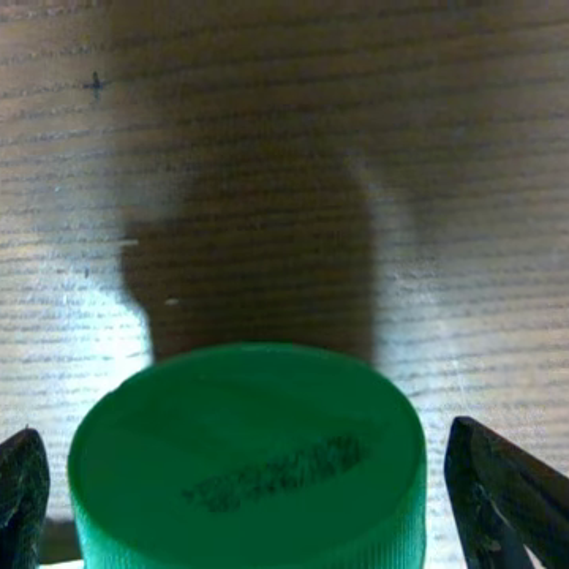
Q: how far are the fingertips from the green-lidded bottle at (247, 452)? Approximately 14 millimeters.
